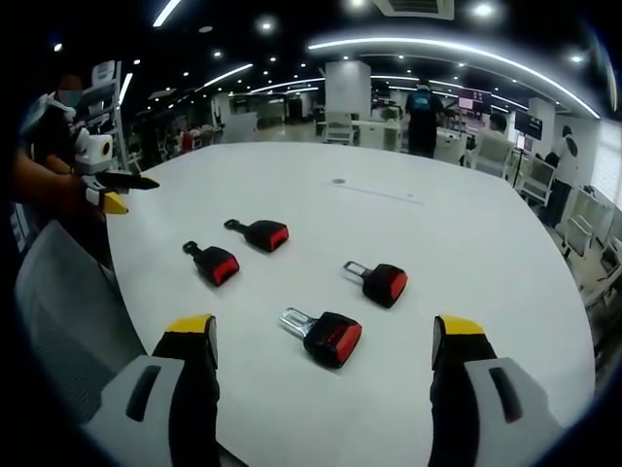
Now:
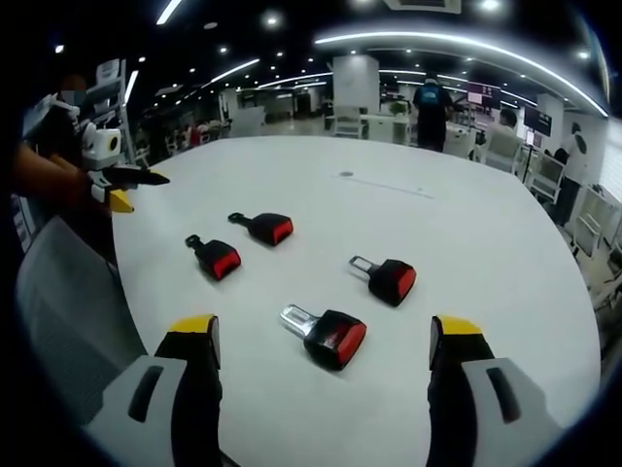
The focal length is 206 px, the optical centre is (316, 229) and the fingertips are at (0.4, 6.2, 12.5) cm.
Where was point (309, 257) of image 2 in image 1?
[305, 262]
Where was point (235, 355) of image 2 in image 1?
[234, 358]
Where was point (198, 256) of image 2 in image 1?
[197, 262]
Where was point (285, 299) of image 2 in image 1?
[283, 302]
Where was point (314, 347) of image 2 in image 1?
[313, 347]
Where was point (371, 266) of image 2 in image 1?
[365, 270]
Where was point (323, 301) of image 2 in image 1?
[319, 303]
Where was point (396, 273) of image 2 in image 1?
[388, 277]
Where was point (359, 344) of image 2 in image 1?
[355, 344]
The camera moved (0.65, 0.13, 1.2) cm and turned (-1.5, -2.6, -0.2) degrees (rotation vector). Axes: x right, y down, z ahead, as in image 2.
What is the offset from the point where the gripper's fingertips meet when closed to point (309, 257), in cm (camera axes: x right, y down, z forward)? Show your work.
Match in image 1: (305, 262)
Lens distortion: small
Corrected for the turn = (305, 262) rotated by (1.5, 2.6, 0.2) degrees = (314, 256)
Disparity in x = 314 - 309 = 5 px, too small to triangulate
Depth ≈ 30.6 cm
Right of the camera = (x - centre x) · depth / focal length = (309 - 316) · 30.6 / 206 = -1.0 cm
Down from the camera = (y - centre y) · depth / focal length = (257 - 229) · 30.6 / 206 = 4.2 cm
Offset = (right, down, depth) - fingertips = (-1.0, 4.2, 30.6) - (0.4, 6.2, 12.5) = (-1.4, -2.0, 18.1) cm
If I closed now, would that point be between the fingertips? no
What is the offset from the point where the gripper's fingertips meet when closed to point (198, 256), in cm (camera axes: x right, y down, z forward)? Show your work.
Match in image 1: (197, 262)
Lens distortion: too large to triangulate
Depth ≈ 27.4 cm
Right of the camera ≈ -17.8 cm
Down from the camera ≈ 4.1 cm
Offset = (right, down, depth) - fingertips = (-17.8, 4.1, 27.4) - (0.4, 6.2, 12.5) = (-18.2, -2.1, 14.9) cm
If I closed now, would that point be between the fingertips? no
